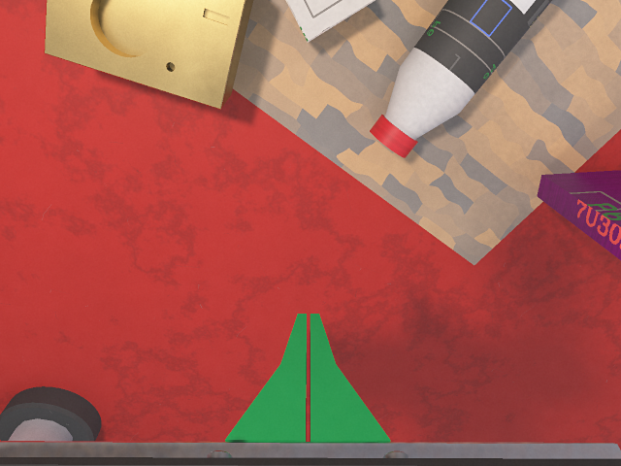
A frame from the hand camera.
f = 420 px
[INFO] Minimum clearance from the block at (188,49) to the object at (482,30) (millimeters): 93 millimetres
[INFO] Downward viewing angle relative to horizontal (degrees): 62 deg
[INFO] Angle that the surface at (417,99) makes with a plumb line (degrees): 57 deg
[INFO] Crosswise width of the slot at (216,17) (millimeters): 4 millimetres
